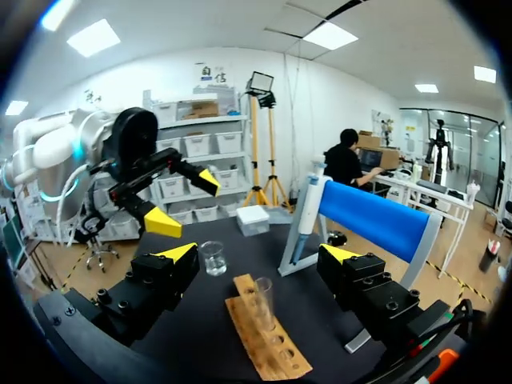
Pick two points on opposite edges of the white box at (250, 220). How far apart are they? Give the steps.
Actual span ≈ 11.6 cm
Endpoints: (238, 223), (269, 217)
Span in the image = √((269 - 238)² + (223 - 217)²) = 32 px
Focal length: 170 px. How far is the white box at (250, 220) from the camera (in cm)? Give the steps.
Depth = focal length × actual span / span in the image = 170 × 11.6 / 32 = 61.6 cm
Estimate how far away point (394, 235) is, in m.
0.171
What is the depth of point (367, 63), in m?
2.053
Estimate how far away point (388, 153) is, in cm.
247.9
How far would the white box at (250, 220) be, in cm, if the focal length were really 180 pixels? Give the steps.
Depth = focal length × actual span / span in the image = 180 × 11.6 / 32 = 65.2 cm
